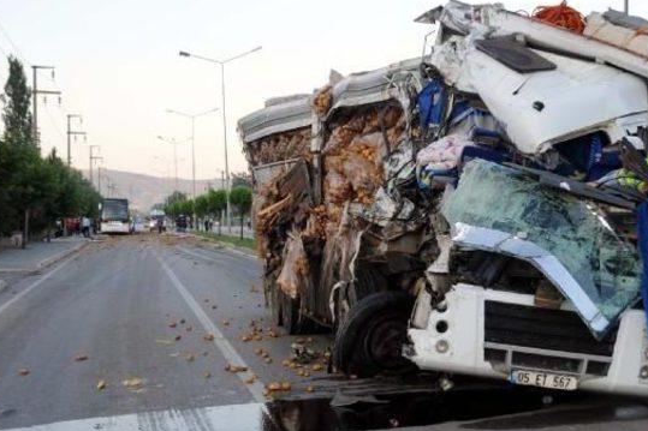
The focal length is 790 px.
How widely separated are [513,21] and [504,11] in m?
0.16

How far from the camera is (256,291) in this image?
16.5 m

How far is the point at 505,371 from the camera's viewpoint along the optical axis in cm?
545

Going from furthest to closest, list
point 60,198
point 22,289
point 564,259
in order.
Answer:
1. point 60,198
2. point 22,289
3. point 564,259

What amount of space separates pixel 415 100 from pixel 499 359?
2.90 metres

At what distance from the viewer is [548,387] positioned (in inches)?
212

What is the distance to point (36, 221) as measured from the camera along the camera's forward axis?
148 feet

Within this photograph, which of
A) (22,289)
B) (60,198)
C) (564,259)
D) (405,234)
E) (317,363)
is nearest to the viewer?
(564,259)

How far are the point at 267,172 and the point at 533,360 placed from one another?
21.2 ft

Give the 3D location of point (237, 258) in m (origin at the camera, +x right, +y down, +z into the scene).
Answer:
(-3.31, 1.66, 30.33)

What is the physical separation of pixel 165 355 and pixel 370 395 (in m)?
3.17

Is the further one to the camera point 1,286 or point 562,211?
point 1,286

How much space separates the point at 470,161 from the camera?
19.9ft

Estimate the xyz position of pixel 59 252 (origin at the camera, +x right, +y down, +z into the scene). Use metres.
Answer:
(-11.29, 1.60, 34.07)

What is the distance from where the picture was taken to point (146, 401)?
6.71m

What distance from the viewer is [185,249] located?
40.2m

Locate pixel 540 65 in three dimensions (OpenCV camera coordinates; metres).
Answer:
(1.74, -1.21, 6.32)

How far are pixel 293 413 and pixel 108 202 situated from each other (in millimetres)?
63967

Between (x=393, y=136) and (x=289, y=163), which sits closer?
(x=393, y=136)

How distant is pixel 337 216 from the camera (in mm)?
8696

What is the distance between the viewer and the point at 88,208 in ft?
254

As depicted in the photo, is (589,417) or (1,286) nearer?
(589,417)

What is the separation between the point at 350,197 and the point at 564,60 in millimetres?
2788
